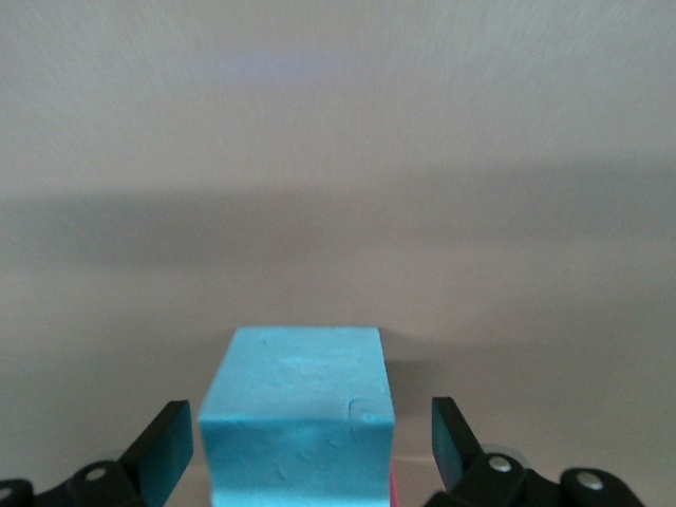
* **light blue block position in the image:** column 297, row 421
